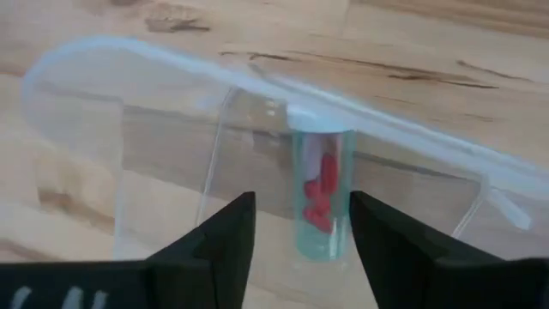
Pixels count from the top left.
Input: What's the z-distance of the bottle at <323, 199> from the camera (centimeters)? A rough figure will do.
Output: 12 cm
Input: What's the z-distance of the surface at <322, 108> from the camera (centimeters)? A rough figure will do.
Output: 12 cm
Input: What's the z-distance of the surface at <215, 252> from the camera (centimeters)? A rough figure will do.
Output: 6 cm
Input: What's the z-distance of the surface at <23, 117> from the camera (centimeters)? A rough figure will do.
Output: 16 cm
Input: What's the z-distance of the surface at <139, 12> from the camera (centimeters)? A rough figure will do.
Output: 12 cm
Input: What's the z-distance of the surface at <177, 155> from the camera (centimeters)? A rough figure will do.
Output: 14 cm
